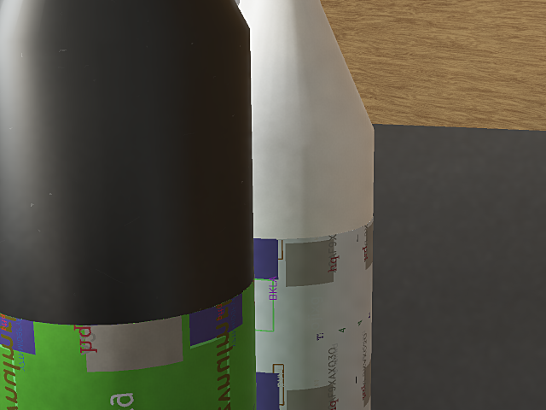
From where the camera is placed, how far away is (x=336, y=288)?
1.265ft

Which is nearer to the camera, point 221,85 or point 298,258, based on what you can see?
point 221,85

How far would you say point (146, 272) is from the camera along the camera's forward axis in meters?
0.27

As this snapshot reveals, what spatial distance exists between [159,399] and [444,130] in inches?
51.09

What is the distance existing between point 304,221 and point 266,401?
0.247 ft

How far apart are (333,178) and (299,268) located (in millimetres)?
37

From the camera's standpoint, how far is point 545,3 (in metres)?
3.05

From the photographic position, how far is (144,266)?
0.27 m

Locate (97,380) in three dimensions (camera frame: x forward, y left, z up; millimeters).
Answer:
(276, 49, -49)

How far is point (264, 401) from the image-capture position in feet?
1.28

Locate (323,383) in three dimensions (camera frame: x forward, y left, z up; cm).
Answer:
(39.2, -2.0, -7.1)

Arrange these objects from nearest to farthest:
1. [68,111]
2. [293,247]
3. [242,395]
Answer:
1. [68,111]
2. [242,395]
3. [293,247]

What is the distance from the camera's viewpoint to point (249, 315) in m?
0.30

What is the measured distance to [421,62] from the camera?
11.755 ft

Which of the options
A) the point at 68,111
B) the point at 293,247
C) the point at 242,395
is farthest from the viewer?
the point at 293,247

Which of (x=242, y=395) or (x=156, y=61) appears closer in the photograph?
(x=156, y=61)

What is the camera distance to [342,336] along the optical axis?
39.2 cm

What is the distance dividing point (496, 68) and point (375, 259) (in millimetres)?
2539

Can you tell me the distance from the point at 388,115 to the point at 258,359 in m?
3.45

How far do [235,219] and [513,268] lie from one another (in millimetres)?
586

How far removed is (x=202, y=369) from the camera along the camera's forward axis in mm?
287

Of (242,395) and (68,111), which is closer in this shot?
(68,111)

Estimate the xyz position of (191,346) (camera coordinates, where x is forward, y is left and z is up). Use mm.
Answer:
(282, 23, -41)
